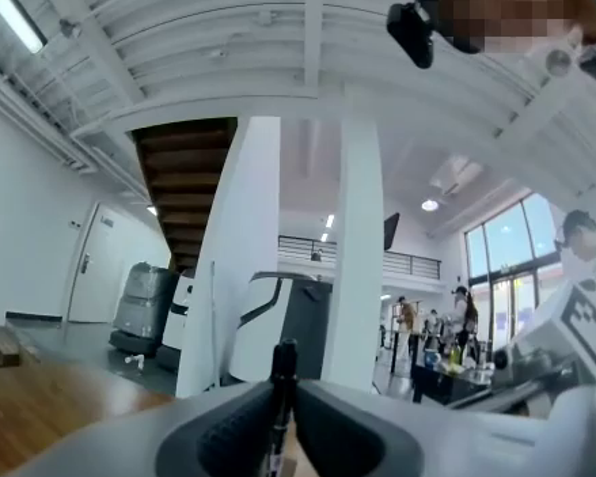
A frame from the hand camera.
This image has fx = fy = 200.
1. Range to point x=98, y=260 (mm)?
2414mm
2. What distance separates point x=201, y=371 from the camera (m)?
0.998m
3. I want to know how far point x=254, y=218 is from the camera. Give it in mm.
2112mm
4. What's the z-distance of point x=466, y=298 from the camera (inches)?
105.1in
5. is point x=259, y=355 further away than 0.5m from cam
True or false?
true
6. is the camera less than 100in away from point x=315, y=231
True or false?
false
